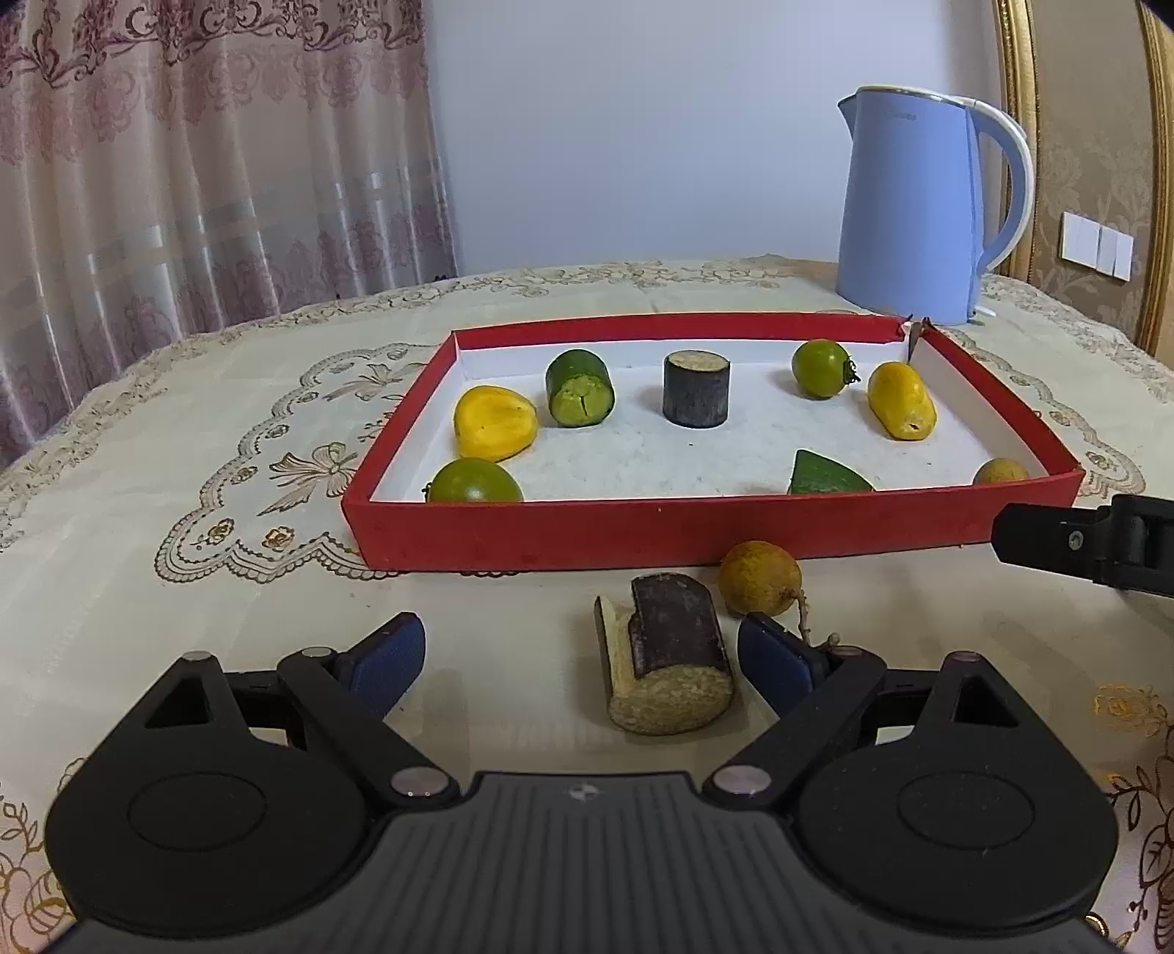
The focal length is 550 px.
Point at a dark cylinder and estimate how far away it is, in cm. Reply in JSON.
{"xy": [695, 376], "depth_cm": 25.6}
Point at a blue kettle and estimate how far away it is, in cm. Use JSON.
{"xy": [915, 256], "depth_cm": 40.6}
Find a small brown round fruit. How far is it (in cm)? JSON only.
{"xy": [760, 577], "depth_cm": 16.2}
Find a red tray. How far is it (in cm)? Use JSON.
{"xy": [646, 531], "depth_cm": 18.3}
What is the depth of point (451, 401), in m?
0.318
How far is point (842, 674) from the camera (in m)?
0.083
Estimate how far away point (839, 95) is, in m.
0.830
